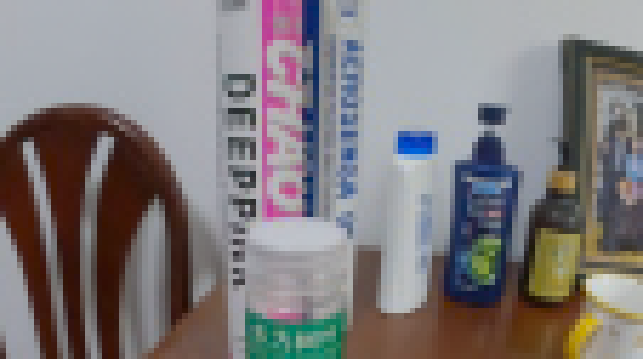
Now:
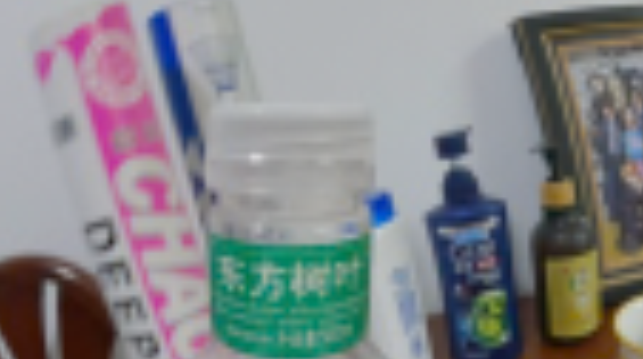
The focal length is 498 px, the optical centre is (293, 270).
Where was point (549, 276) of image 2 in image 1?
[538, 242]
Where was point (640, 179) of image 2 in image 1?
[630, 196]
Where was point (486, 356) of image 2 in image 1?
[473, 289]
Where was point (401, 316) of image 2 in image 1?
[417, 232]
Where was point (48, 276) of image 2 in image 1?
[106, 128]
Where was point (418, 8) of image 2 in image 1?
[491, 2]
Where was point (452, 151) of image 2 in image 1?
[490, 119]
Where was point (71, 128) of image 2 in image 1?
[242, 2]
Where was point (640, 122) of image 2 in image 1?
out of view
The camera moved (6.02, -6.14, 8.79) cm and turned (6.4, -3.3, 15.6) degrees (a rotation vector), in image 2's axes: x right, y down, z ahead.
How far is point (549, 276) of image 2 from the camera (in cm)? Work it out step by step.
Same point in image 1: (538, 242)
Lens distortion: too large to triangulate
Depth by eye ≈ 44.0 cm
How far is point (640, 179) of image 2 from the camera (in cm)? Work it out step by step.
Same point in image 1: (630, 196)
Lens distortion: too large to triangulate
Depth by eye ≈ 46.7 cm
